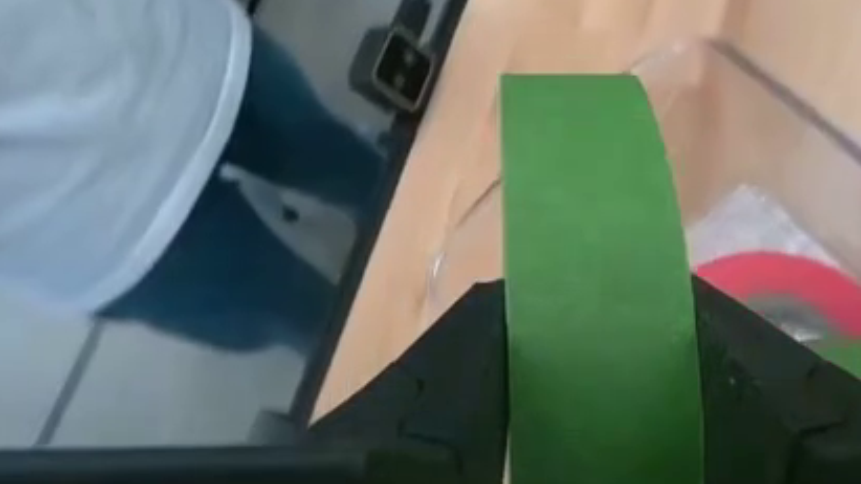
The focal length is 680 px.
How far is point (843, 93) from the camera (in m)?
0.330
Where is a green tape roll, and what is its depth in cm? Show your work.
Position in the image: (602, 348)
Edge pixels: (508, 320), (693, 316)
Span in pixels = sqrt((693 - 508)**2 + (320 - 316)**2) = 185 px
Physical span ~ 2.4 cm
Depth = focal length * physical span / span in pixels = 680 * 2.4 / 185 = 8.8 cm
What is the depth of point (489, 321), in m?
0.085
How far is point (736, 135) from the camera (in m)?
0.348
